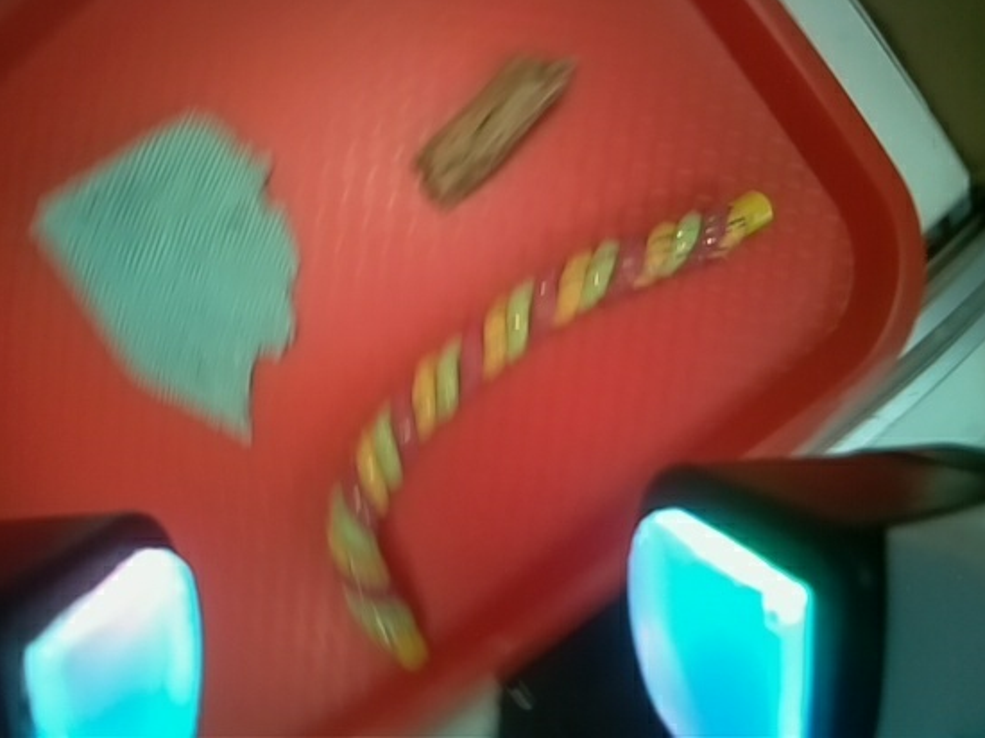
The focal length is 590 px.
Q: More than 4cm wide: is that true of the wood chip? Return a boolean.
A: false
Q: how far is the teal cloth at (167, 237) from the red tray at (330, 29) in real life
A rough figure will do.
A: about 9cm
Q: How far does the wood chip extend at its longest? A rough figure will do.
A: about 6cm
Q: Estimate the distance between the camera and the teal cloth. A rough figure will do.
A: about 20cm
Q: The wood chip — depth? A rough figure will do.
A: about 20cm
